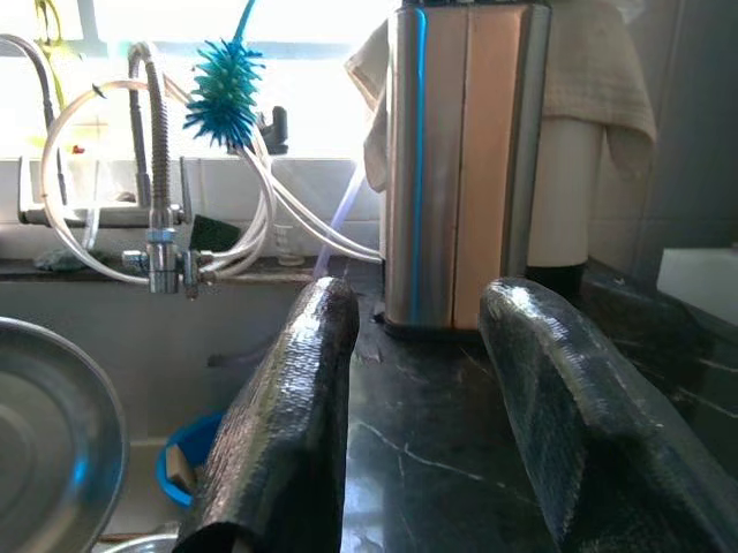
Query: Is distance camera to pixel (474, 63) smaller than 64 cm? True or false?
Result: true
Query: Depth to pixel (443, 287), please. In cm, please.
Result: roughly 34.4 cm
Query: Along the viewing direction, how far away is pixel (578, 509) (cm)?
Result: roughly 6.2 cm
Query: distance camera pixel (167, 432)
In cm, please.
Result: roughly 57.8 cm
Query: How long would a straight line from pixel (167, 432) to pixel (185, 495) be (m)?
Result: roughly 0.162 m
